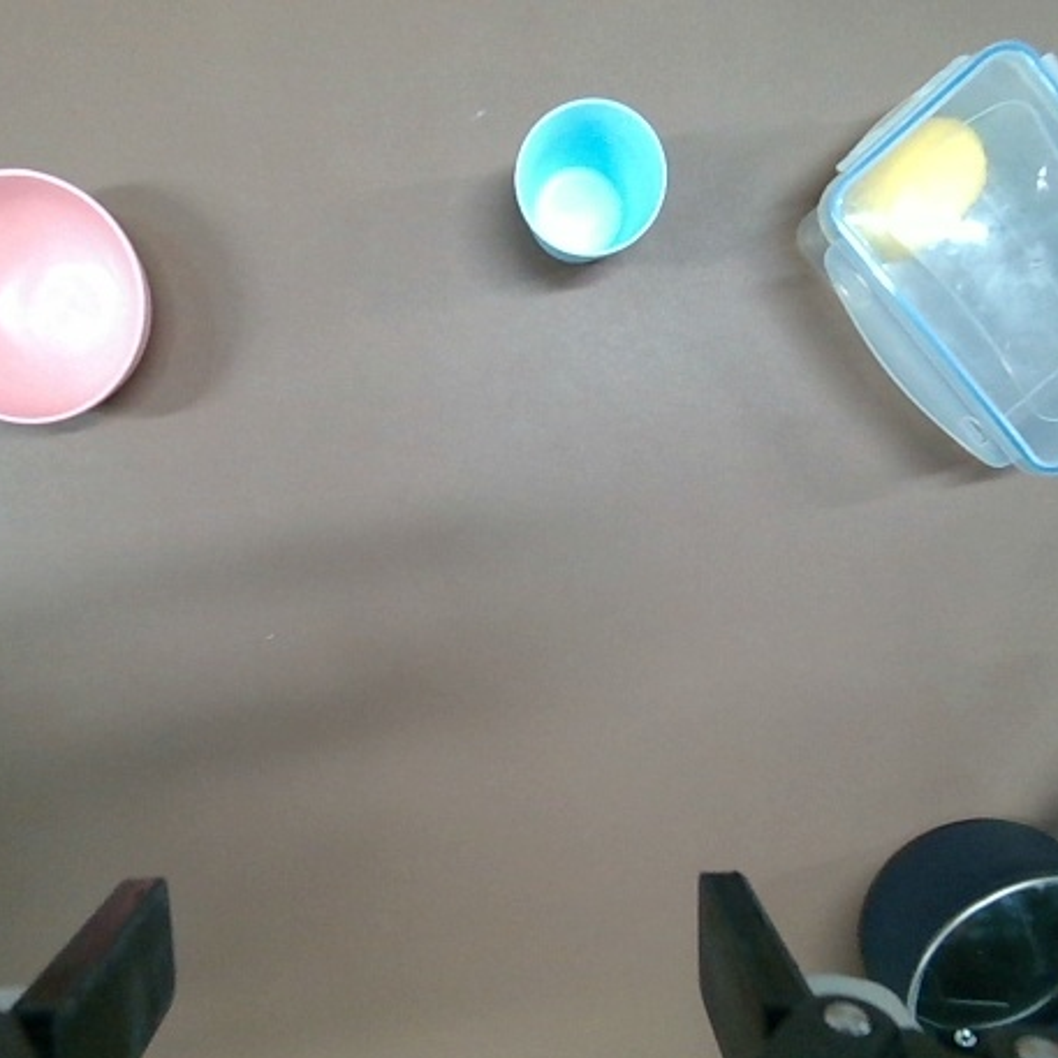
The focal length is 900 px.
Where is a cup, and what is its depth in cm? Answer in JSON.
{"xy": [593, 167], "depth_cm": 51.5}
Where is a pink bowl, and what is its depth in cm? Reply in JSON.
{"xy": [21, 278], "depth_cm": 52.0}
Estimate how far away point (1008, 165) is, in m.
0.472
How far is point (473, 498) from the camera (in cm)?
55.4
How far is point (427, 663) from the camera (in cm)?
57.2
